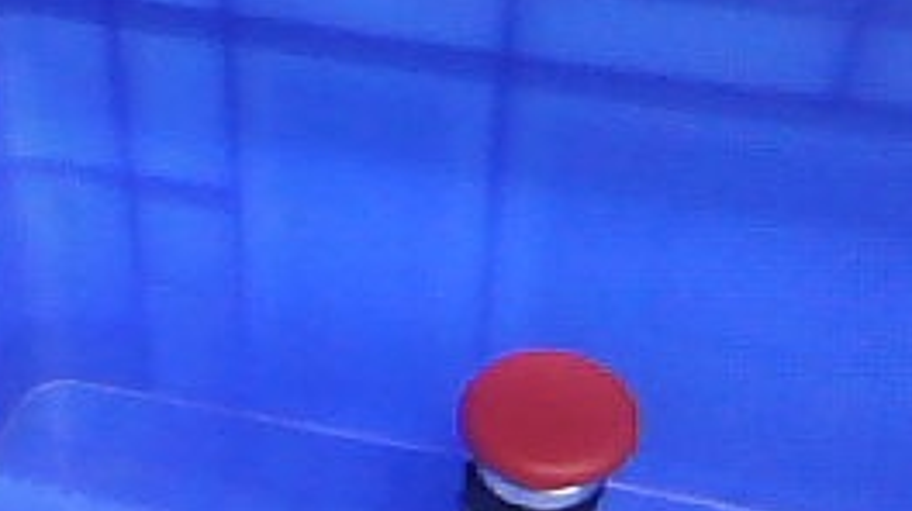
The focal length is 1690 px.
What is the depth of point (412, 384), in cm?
42.6
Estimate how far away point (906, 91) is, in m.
0.331
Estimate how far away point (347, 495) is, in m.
0.431
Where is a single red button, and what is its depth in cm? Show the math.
Pixel: (551, 422)
Edge pixels: (461, 421), (640, 421)
Size in the image = 640 − 461 = 179 px
Actual size ≈ 3.7 cm
Distance = focal length × actual size ÷ size in the image = 1690 × 3.7 ÷ 179 = 34.9 cm
